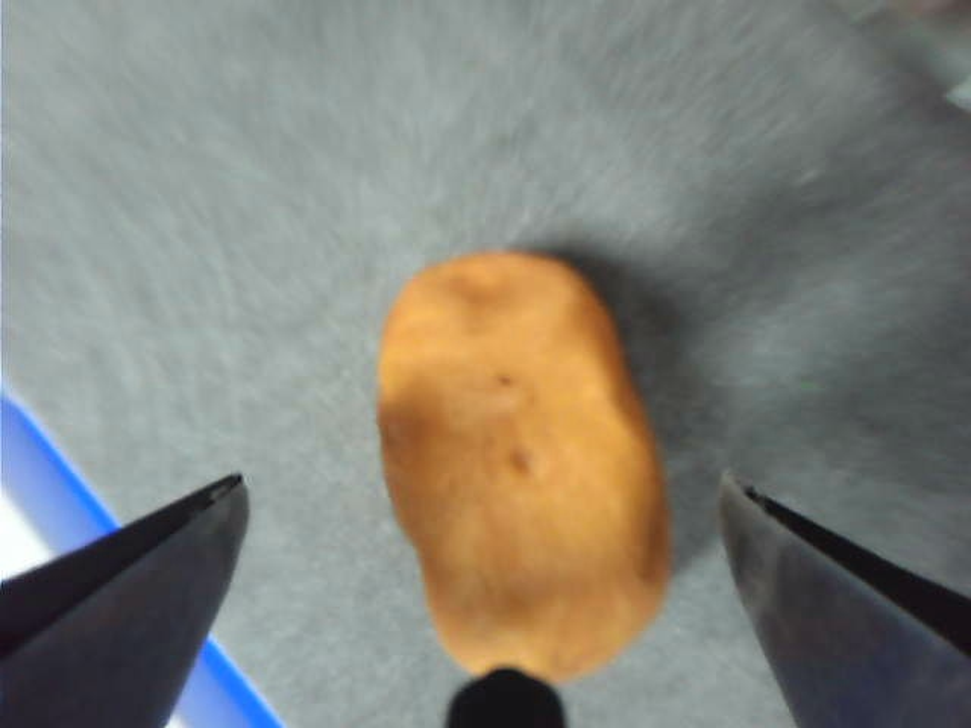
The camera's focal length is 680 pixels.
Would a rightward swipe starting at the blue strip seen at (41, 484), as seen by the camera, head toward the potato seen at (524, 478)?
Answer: Yes
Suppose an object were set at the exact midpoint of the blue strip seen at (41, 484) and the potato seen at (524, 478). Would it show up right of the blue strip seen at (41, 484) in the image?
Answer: Yes
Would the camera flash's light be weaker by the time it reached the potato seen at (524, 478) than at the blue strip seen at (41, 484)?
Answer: No
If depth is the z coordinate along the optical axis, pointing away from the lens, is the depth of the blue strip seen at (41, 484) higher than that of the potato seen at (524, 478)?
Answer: Yes
